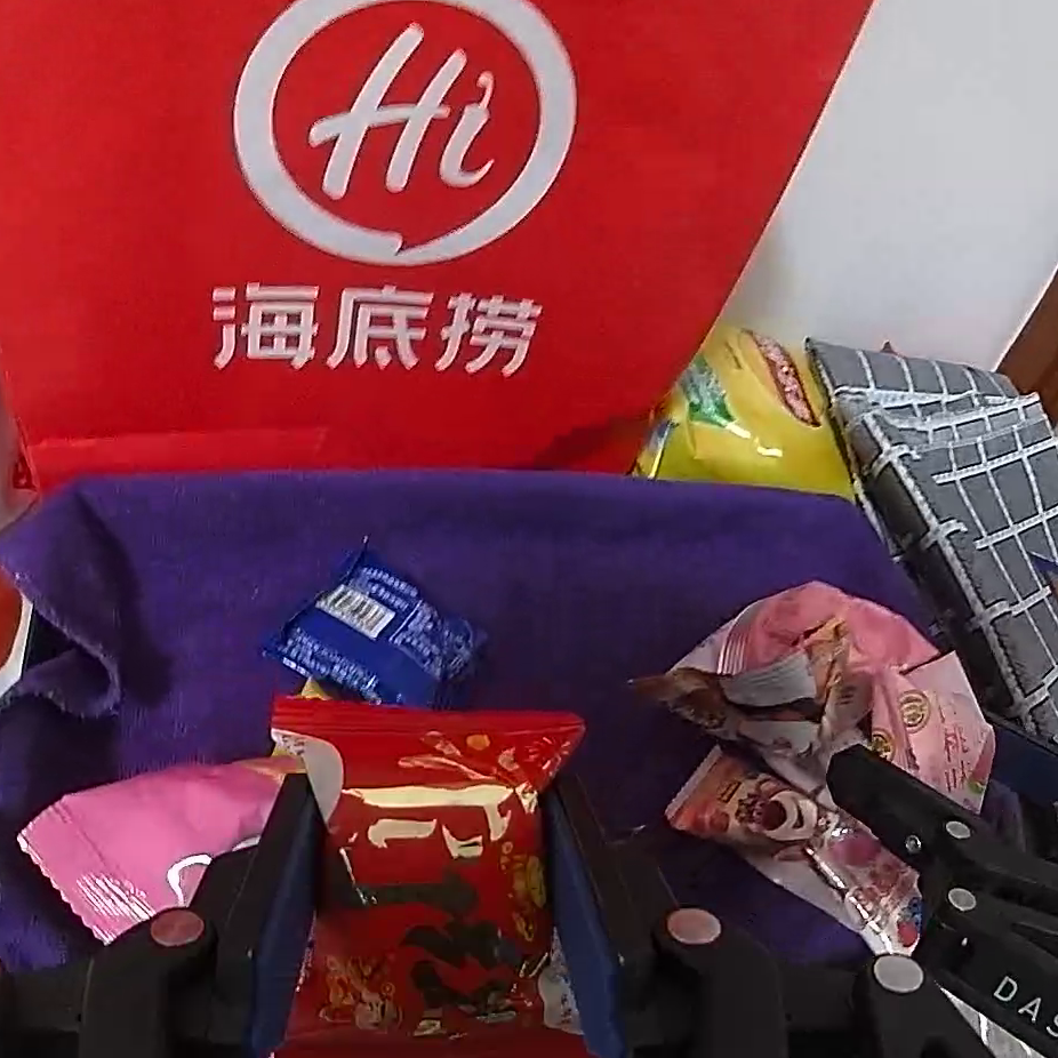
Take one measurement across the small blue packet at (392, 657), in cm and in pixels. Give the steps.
Real size ≈ 5.2 cm
Endpoints: (316, 599), (447, 700)
Size in the image = √((447 − 316)² + (700 − 599)²) = 165 px
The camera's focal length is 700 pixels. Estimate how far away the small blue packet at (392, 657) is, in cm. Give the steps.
Depth = focal length × real size / size in the image = 700 × 5.2 / 165 = 22.1 cm
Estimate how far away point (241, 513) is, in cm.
22.3
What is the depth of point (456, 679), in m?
0.221
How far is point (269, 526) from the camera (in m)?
0.228
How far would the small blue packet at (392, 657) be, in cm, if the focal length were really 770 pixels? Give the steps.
Depth = focal length × real size / size in the image = 770 × 5.2 / 165 = 24.3 cm
